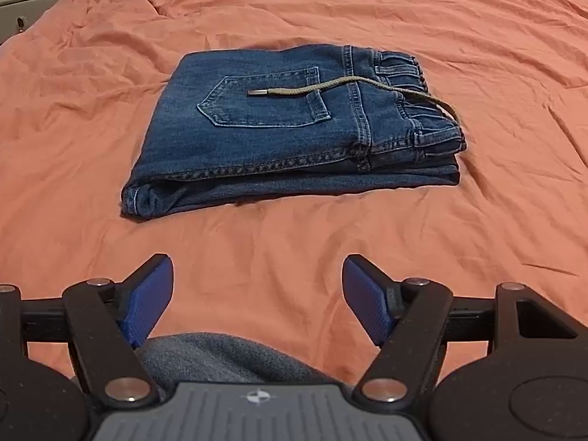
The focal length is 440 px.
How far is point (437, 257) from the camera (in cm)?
34.2
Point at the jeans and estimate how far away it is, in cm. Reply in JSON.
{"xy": [218, 143], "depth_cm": 41.3}
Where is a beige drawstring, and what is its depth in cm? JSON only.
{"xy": [344, 79], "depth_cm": 49.6}
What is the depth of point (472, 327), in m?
0.089
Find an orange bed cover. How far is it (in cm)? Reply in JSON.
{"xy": [582, 106], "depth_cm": 51.8}
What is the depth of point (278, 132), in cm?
42.5
